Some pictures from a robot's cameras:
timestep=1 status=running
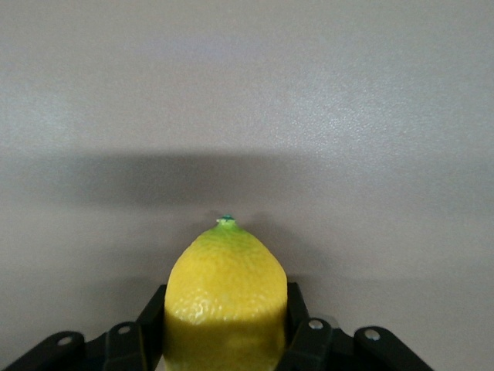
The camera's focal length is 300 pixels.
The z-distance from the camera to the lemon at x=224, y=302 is 11.0 centimeters.
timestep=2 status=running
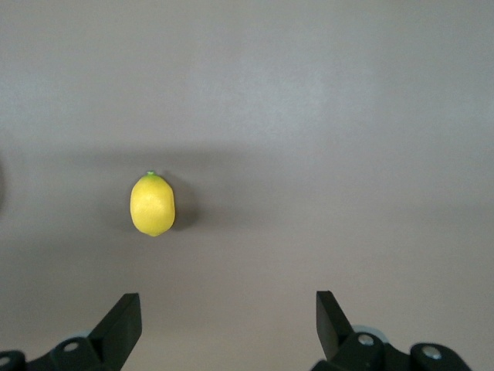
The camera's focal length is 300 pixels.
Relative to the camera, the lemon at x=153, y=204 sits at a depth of 40.2 centimeters.
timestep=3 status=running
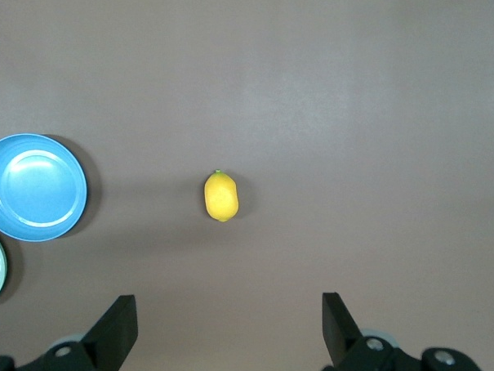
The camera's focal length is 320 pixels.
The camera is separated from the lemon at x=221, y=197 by 54.4 centimeters.
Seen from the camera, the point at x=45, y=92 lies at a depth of 57.3 centimeters.
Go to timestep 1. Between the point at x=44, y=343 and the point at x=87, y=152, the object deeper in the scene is the point at x=87, y=152.
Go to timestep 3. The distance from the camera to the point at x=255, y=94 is 57.9 centimeters.
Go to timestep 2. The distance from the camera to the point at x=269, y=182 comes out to 46.1 centimeters.
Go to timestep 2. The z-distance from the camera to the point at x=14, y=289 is 47.4 centimeters.
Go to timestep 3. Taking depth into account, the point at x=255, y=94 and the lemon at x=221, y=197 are 20.0 centimeters apart.
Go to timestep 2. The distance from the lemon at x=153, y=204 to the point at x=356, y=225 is 31.5 centimeters.
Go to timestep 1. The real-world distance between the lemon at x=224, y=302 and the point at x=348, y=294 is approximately 8.6 centimeters.
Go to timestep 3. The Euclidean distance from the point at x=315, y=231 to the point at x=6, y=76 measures 63.7 centimeters.
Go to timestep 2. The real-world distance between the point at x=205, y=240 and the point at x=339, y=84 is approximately 31.2 centimeters.
